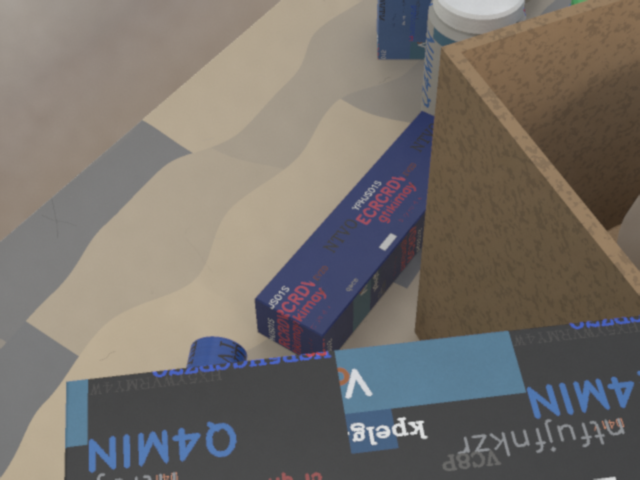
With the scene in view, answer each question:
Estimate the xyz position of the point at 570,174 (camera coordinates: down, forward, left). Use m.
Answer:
(-0.035, 0.594, -0.135)

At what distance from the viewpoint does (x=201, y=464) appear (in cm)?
26.9

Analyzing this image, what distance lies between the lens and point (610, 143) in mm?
589

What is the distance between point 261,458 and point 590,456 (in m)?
0.080

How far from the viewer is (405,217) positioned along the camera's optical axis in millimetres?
669

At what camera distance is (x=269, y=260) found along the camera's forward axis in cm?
69.4

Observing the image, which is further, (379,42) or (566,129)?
(379,42)

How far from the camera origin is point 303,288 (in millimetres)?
636

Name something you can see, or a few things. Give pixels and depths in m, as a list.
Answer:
- box (352, 251): 0.653 m

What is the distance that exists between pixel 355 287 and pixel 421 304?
39mm

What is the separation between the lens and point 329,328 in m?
0.618

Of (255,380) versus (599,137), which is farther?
(599,137)

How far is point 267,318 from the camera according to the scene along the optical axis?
63.9 cm

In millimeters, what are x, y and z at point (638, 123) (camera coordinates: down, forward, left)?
(-62, 587, -169)

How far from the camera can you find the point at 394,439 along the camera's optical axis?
272mm

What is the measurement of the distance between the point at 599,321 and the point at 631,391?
0.073 ft

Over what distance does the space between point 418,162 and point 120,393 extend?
44.0 cm
